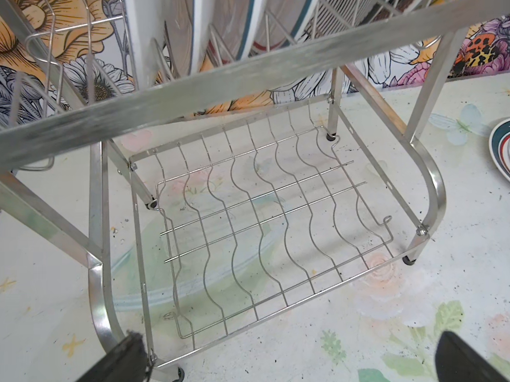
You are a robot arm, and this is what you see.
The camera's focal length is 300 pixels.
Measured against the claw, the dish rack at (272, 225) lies left.
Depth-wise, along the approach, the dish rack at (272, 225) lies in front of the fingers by 0.299 metres.
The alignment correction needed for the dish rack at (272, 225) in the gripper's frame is 0.025 metres to the left and 0.158 metres down.
